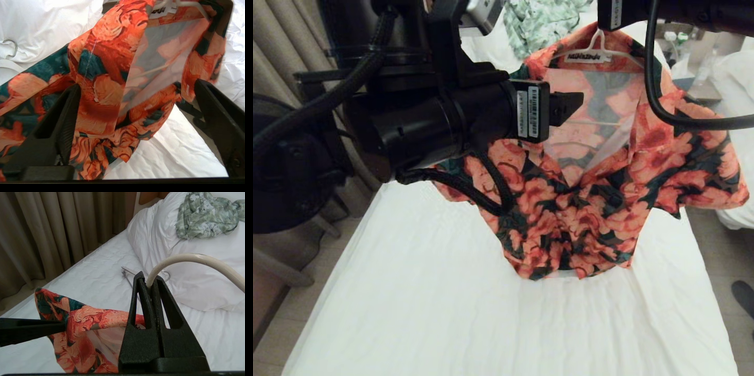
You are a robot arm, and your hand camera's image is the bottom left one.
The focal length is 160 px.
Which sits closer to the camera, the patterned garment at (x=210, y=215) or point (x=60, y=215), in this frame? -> the patterned garment at (x=210, y=215)
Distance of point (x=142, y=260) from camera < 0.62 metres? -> no
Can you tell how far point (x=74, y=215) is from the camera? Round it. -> 154 centimetres
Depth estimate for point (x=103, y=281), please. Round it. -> 104 centimetres
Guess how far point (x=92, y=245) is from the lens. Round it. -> 190 centimetres
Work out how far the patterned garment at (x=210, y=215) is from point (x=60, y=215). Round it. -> 120 centimetres
